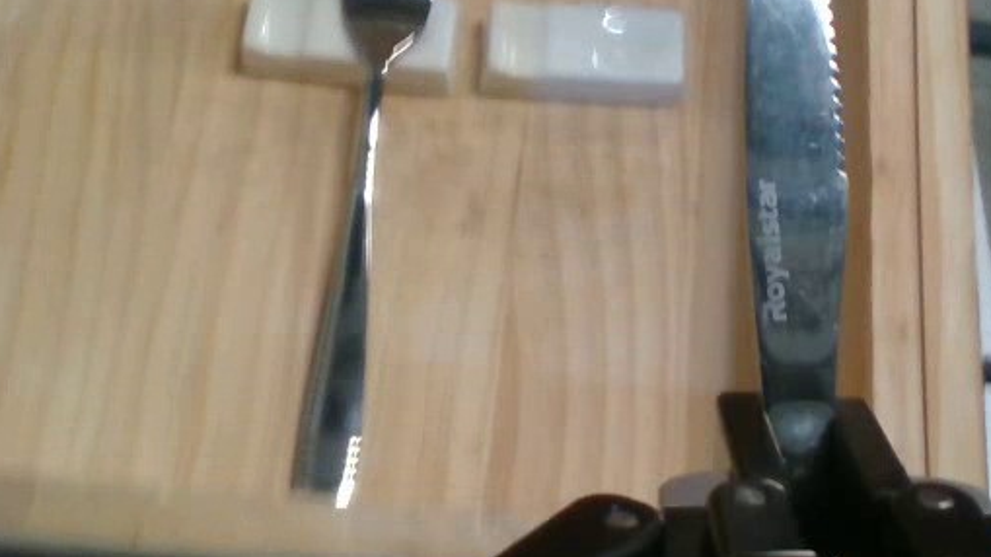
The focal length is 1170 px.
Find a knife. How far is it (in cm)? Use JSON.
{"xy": [797, 176], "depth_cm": 17.7}
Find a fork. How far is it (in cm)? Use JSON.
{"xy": [359, 254], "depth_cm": 41.1}
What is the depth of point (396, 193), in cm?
42.2
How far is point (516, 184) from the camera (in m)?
0.43
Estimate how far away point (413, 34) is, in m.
0.43
